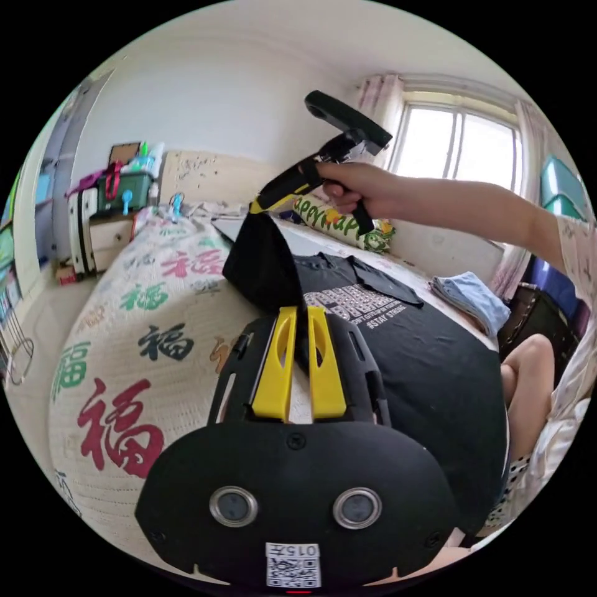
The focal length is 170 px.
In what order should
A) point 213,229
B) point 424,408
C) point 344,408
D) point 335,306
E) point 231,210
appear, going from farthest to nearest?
point 231,210 → point 213,229 → point 335,306 → point 424,408 → point 344,408

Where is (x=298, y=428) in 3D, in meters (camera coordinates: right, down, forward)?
(-0.001, 0.041, 0.050)

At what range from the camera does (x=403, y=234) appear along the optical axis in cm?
172.3

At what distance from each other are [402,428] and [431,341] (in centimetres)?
29.7

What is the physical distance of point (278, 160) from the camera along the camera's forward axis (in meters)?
1.860

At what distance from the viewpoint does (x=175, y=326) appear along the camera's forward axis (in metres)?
0.269

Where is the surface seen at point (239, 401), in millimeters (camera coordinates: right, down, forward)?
(-25, 40, 63)

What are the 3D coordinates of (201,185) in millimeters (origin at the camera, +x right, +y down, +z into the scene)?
(-1139, -1360, 1511)

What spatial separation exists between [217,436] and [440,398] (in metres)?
0.350

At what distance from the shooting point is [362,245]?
155.9cm

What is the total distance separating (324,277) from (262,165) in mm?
2180

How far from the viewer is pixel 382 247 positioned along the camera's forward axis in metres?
1.739

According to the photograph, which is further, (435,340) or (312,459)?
(435,340)

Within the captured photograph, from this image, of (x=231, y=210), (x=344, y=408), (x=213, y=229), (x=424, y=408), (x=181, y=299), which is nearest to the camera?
(x=344, y=408)

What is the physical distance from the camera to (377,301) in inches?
19.79

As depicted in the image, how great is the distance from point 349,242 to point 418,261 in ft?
2.832

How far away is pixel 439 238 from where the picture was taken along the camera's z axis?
4.658 ft

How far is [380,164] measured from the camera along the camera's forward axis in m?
1.635

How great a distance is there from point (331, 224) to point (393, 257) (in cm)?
78.1

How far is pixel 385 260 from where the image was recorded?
1.430m

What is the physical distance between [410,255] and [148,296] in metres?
2.210

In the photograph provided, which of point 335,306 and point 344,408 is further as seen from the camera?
point 335,306

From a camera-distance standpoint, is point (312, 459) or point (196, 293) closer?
point (312, 459)
